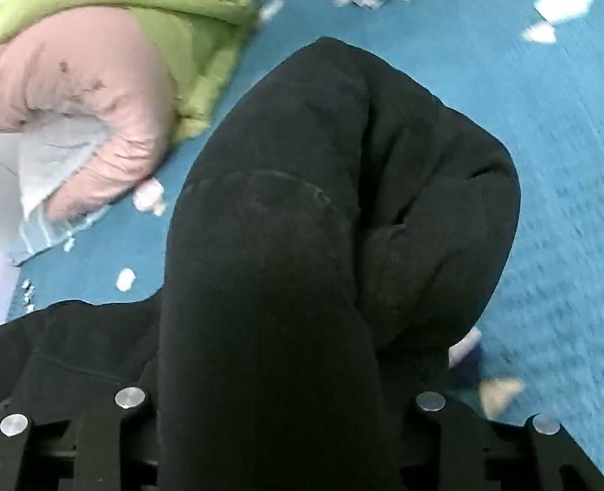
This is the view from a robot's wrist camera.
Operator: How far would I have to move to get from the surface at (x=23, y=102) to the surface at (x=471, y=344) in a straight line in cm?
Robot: ~82.5cm.
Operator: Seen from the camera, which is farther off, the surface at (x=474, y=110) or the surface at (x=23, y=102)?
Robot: The surface at (x=23, y=102).
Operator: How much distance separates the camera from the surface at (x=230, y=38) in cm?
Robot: ~71.4cm.
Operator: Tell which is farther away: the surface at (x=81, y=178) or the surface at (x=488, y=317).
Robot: The surface at (x=81, y=178).
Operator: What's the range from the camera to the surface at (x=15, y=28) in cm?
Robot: ~52.9cm.
